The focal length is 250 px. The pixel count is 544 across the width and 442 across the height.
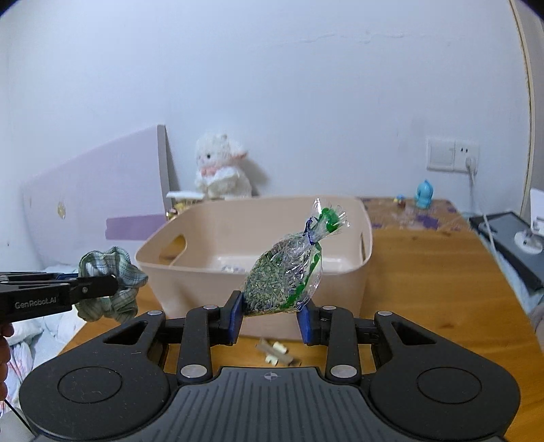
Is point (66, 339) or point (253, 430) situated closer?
point (253, 430)

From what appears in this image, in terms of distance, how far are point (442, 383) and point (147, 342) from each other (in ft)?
0.277

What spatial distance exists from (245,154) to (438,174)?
55.0 cm

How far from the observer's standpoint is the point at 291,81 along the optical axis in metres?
0.590

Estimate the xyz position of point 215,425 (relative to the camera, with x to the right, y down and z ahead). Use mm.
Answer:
(-11, 37, 39)

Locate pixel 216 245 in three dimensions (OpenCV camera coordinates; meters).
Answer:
(-0.106, 0.014, 0.489)

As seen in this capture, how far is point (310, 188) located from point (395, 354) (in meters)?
0.701

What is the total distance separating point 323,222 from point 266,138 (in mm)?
643

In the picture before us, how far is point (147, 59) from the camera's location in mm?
628

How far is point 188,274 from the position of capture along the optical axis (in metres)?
0.265

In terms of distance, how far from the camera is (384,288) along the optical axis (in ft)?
1.190

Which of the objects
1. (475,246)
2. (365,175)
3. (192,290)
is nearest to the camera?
(192,290)

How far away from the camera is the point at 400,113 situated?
555 millimetres

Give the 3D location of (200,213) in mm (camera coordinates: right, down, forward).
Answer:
(-130, -47, 455)

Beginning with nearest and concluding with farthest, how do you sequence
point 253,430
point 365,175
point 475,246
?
point 253,430 < point 475,246 < point 365,175

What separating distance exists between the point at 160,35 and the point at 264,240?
76.4 centimetres

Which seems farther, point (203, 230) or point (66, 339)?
point (66, 339)

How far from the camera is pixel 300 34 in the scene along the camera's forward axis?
513 mm

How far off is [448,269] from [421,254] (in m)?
0.064

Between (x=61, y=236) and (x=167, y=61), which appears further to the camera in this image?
(x=61, y=236)

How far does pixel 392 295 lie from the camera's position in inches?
13.60

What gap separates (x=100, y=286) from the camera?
0.178 meters

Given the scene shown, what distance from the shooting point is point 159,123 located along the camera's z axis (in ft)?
2.435
